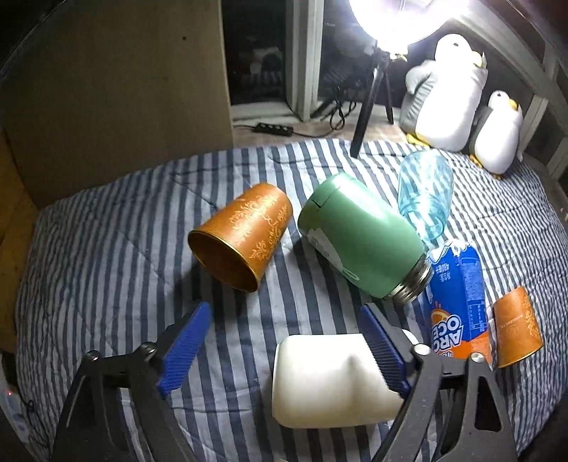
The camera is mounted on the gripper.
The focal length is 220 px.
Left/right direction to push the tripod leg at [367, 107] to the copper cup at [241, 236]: left.
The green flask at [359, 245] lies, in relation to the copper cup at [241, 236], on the right side of it in the image.
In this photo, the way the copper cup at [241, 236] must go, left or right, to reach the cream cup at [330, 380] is right.
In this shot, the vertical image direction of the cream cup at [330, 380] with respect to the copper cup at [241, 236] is down.
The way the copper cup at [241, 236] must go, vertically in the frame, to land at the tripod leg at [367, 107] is up.
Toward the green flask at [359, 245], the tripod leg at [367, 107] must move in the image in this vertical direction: down.
